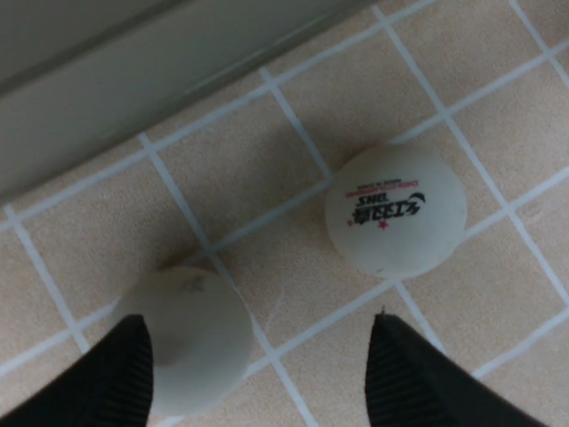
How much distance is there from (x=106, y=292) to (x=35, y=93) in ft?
0.306

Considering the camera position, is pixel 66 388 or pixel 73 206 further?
pixel 73 206

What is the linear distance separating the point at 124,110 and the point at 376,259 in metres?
0.088

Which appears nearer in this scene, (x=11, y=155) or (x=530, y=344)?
(x=11, y=155)

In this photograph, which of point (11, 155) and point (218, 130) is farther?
point (218, 130)

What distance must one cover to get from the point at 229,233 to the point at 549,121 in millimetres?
124

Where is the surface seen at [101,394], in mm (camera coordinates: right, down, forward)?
(-28, 28, 81)

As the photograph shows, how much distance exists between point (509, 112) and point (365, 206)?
8.7 cm

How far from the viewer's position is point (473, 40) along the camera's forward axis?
205 mm

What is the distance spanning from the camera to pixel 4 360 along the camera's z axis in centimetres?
15.2

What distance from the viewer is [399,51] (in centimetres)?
19.8

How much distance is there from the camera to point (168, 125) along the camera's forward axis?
6.96 inches

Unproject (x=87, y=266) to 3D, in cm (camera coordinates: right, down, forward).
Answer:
(-6.1, 1.6, 16.2)

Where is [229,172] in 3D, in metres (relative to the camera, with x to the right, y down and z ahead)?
(-0.018, -0.014, 0.177)

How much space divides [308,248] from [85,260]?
0.071m

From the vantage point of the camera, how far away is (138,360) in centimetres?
10.0

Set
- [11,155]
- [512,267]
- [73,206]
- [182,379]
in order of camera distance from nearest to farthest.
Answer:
1. [11,155]
2. [182,379]
3. [73,206]
4. [512,267]

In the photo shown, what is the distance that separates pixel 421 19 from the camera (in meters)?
0.203

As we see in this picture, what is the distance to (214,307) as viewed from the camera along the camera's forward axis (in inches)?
5.25

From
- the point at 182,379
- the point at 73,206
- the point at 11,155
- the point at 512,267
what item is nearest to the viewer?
the point at 11,155

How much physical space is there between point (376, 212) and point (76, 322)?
0.310 feet

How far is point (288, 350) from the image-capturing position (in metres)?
0.168

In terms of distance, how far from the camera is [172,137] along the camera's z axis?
0.578ft
